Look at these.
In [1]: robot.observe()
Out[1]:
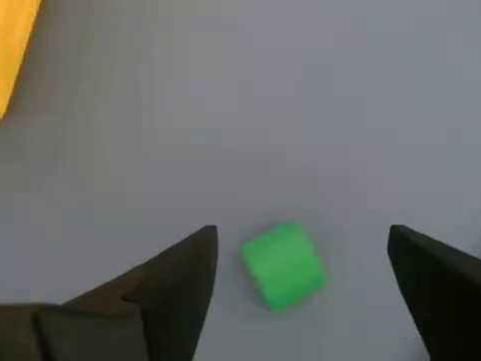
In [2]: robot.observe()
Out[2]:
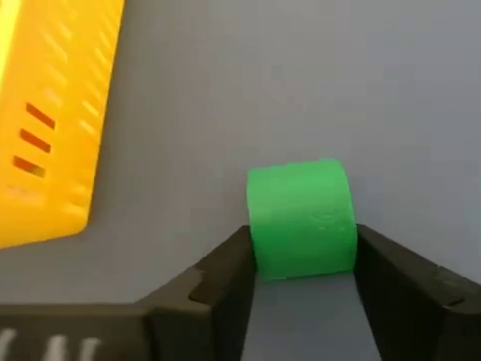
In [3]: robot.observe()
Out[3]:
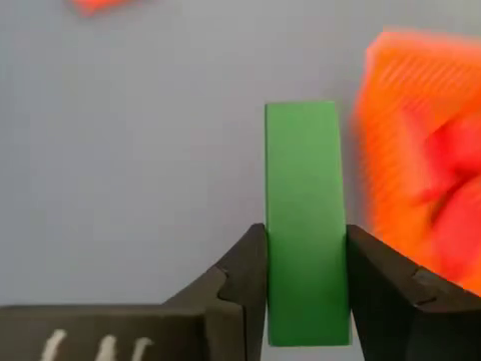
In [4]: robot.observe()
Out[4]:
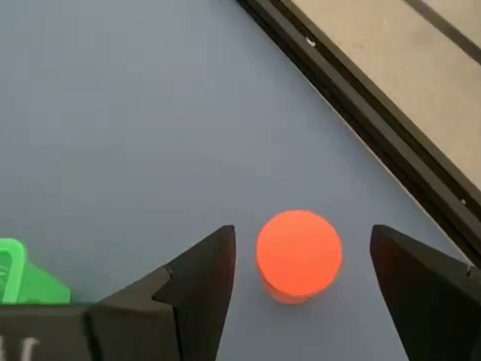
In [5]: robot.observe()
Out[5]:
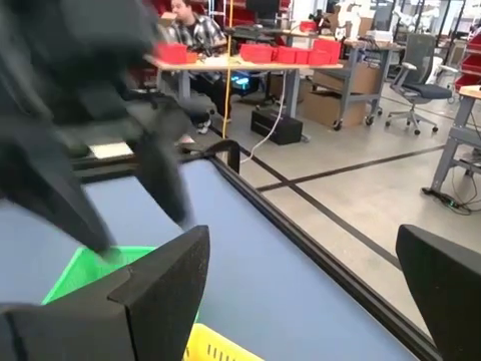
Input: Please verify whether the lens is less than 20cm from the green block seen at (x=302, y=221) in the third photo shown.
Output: yes
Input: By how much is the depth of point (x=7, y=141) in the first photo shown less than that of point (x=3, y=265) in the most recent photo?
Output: 29.9cm
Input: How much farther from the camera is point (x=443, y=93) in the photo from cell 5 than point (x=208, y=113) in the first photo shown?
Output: 326.0cm
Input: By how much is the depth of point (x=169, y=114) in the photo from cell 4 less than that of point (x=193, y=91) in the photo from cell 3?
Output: 3.5cm
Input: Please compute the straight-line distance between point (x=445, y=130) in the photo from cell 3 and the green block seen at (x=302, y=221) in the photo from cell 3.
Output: about 17.1cm
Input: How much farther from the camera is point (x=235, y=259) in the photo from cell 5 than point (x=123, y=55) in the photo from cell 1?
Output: 31.3cm
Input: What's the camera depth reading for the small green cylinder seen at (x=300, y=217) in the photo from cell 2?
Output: about 9.2cm
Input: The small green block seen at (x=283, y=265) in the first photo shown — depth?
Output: about 14.4cm
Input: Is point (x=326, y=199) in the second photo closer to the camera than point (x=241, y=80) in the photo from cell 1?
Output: yes
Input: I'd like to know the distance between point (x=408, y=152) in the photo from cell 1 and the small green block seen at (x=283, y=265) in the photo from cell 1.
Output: about 10.0cm
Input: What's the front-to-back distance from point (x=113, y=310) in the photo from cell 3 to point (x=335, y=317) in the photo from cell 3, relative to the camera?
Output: about 4.8cm
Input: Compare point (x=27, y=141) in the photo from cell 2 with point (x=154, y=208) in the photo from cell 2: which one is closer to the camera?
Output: point (x=27, y=141) in the photo from cell 2
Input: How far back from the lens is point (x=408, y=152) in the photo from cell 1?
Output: about 17.6cm
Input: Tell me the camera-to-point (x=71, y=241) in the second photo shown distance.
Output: about 11.5cm
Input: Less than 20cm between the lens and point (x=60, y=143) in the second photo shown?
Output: yes
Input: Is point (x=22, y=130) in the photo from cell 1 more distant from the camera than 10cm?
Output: yes
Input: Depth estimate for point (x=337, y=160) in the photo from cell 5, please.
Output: about 279.8cm
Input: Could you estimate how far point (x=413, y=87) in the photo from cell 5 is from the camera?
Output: about 349.2cm
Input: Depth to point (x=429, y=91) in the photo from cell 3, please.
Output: about 20.7cm
